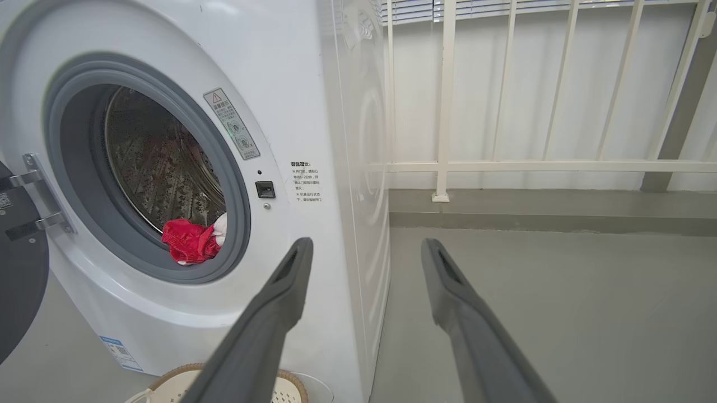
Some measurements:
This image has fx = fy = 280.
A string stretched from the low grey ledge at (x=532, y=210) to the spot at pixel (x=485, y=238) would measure 216 mm.
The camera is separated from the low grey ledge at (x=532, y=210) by 1015 mm.
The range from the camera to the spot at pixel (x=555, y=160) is 1052 mm.
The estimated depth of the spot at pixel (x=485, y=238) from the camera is 996 mm.
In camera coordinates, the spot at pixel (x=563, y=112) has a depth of 985 mm.
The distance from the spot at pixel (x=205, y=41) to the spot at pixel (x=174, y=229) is 363 mm.
